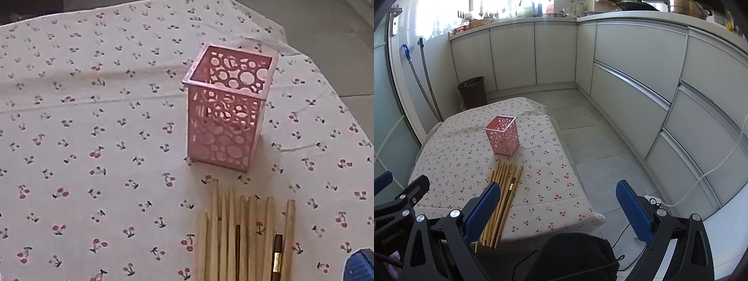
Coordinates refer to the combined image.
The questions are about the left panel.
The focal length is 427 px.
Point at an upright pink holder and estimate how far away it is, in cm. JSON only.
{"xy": [229, 115], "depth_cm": 39.4}
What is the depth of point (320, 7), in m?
1.302
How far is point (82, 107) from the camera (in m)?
0.520
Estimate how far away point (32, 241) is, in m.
0.377
